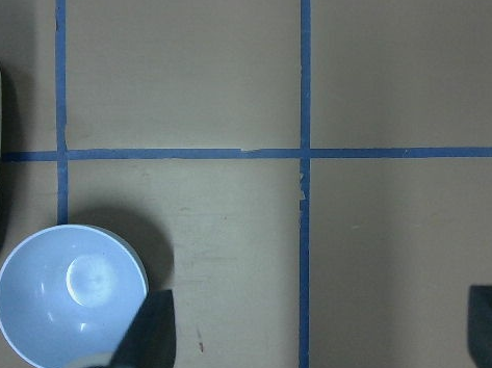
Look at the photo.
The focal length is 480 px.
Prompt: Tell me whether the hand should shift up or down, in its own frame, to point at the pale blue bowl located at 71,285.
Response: Down.

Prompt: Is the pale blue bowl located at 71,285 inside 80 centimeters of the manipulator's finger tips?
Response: Yes.

